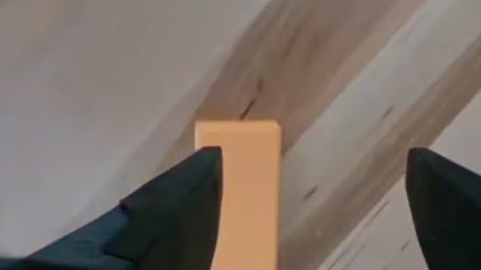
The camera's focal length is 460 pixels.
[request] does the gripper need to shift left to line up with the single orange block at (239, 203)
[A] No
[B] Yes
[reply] B
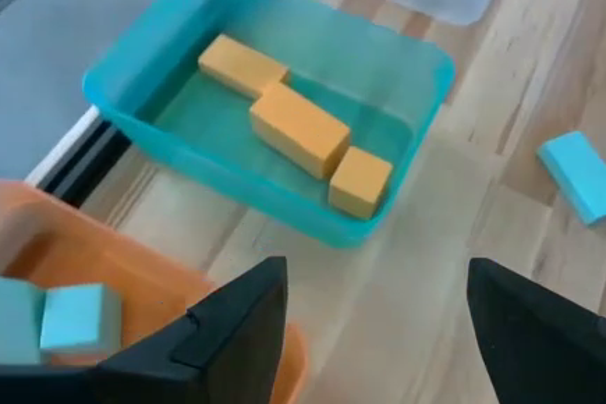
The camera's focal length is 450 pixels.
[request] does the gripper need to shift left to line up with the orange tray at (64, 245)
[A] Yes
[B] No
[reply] A
